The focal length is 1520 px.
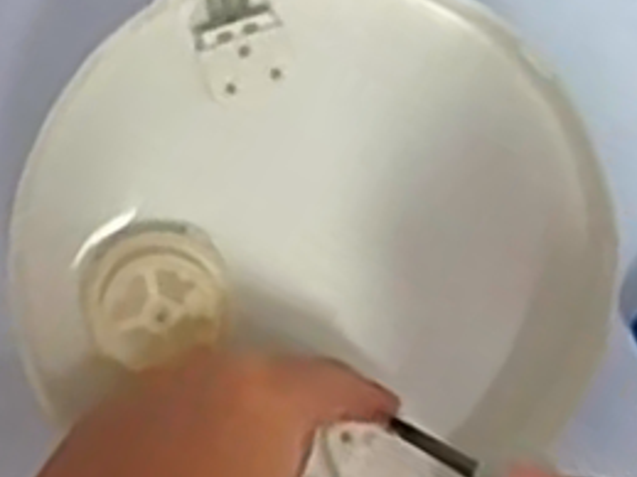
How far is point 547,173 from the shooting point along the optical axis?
1.775ft

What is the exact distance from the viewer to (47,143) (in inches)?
20.35

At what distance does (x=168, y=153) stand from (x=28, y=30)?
0.389ft

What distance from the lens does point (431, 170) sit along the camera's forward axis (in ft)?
1.782

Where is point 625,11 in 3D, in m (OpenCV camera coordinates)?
(0.124, -0.092, 0.617)

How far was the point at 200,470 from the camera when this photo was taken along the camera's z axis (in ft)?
1.498

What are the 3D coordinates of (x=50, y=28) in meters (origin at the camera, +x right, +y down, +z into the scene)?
(-0.109, -0.086, 0.610)

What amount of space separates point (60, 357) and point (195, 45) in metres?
0.120

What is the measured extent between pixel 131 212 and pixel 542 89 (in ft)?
0.491

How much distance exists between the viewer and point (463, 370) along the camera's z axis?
56.0cm

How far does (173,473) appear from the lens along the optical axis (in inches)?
17.95

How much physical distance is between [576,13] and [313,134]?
14.3 cm

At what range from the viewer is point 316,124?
0.536 m

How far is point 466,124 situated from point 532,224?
0.044 m

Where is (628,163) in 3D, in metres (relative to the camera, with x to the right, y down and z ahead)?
(0.122, -0.030, 0.605)

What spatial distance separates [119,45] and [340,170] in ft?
0.298

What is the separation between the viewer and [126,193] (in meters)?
0.530

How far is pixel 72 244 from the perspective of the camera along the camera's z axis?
52.9 centimetres
